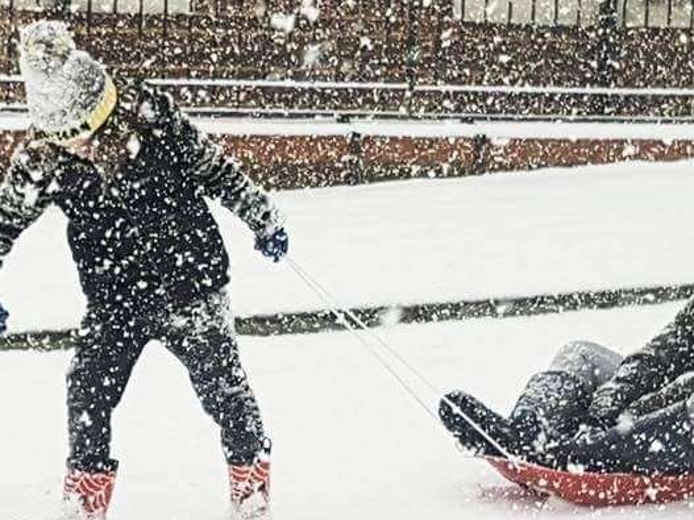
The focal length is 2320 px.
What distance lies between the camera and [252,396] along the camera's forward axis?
7137 mm

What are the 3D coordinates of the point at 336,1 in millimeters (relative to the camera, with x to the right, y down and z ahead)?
(-66, -1621, 14571)

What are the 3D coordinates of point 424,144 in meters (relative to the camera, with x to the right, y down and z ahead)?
(0.48, -0.71, 14.29)

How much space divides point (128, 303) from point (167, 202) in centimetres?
33

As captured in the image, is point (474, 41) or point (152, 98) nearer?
point (152, 98)

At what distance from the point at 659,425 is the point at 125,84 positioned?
1.95m

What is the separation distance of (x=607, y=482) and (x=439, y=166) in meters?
7.26

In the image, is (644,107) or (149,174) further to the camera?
(644,107)

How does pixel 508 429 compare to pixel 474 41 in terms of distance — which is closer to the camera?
pixel 508 429

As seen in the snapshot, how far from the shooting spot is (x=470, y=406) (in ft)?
23.7

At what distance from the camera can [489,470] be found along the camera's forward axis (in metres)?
7.96

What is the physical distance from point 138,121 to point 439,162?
7620 mm

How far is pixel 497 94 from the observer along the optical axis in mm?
14749

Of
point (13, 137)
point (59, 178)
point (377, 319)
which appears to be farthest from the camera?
point (13, 137)

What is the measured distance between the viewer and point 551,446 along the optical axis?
7.24 meters

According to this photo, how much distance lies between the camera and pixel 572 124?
1461cm

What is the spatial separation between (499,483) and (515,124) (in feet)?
22.8

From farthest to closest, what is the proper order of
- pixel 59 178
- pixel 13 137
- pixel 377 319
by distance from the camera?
pixel 13 137 > pixel 377 319 > pixel 59 178

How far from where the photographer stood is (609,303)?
35.8 ft

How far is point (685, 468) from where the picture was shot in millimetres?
7265

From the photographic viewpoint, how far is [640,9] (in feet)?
50.6

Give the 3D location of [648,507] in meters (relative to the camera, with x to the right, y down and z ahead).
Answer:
(0.96, 0.79, 7.38)

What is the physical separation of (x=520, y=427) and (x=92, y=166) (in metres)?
1.58
